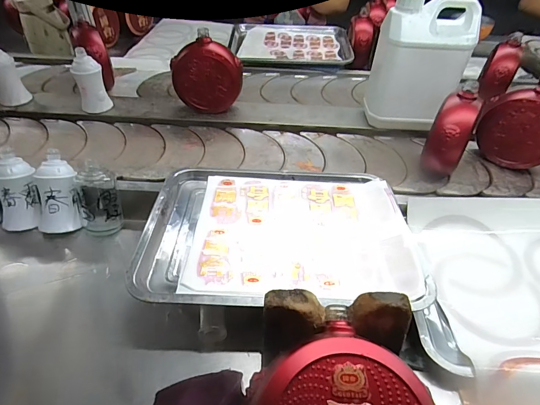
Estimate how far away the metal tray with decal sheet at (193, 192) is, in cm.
46.2
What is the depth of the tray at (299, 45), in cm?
103.5
